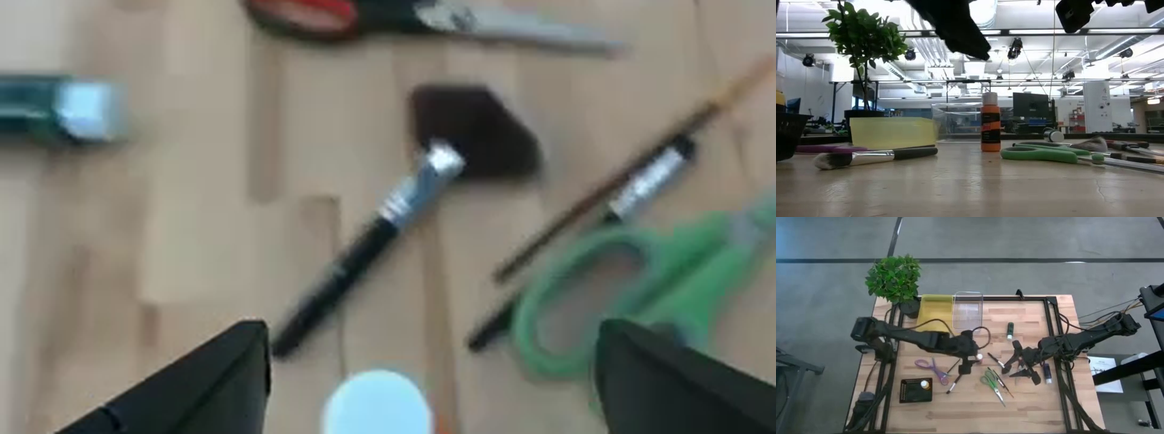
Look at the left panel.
Measured from the fingertips, the green bottle @ (16, 107) is 0.276 meters away.
The Euclidean distance from the gripper fingertips to the thin brush @ (636, 163) is 0.217 meters.
Depth-wise, along the approach, the fan-headed brush @ (430, 176) lies in front of the fingers by 0.189 meters.
